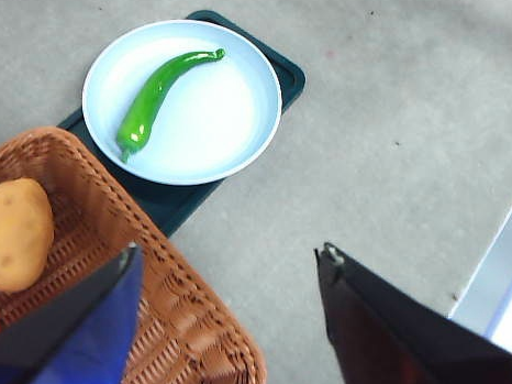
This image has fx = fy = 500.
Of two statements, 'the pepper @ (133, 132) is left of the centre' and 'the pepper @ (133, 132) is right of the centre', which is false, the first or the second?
The second
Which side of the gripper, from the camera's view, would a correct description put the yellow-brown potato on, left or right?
Left
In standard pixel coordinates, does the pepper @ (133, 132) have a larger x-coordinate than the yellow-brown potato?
Yes
